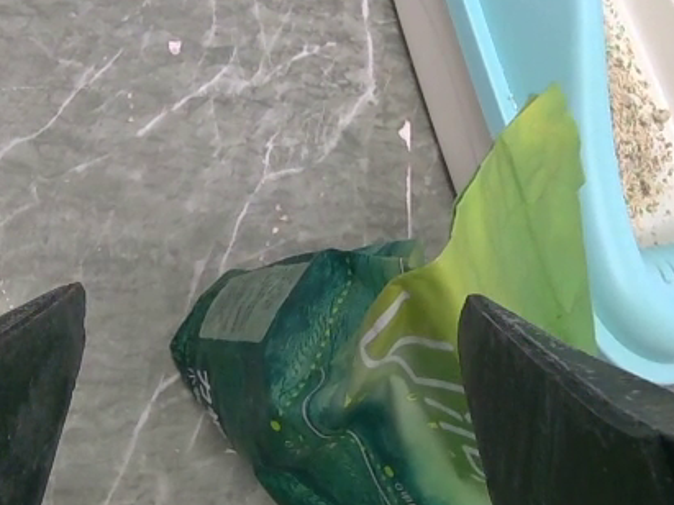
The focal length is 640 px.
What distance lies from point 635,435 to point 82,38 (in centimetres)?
38.6

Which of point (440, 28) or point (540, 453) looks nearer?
point (540, 453)

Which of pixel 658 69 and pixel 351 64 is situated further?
pixel 658 69

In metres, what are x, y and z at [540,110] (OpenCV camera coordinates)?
(0.072, -0.051, 0.231)

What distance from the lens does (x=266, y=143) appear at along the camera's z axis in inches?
16.50

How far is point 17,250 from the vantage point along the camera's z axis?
33.2 centimetres

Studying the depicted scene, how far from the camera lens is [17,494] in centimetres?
11.3

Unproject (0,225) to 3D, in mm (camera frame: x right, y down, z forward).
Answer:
(-180, -14, 331)

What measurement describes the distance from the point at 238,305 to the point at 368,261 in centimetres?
8.2

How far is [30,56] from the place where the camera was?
35.9cm

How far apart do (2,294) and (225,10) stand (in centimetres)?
23.6

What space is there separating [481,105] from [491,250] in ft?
0.723

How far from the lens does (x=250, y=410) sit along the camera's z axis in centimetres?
28.2

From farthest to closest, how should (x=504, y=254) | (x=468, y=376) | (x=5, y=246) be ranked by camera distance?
(x=5, y=246) > (x=504, y=254) > (x=468, y=376)

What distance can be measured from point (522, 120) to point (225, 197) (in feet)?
0.712

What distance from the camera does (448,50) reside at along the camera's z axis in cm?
43.6

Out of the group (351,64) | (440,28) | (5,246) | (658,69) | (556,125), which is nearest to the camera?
(556,125)

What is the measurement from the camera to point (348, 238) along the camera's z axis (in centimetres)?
43.1

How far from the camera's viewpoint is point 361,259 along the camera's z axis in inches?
10.57

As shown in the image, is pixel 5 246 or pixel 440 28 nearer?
pixel 5 246

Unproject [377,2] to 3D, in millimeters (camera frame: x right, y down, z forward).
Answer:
(32, -196, 497)

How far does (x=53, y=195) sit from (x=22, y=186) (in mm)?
17

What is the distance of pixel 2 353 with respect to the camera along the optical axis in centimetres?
10.5
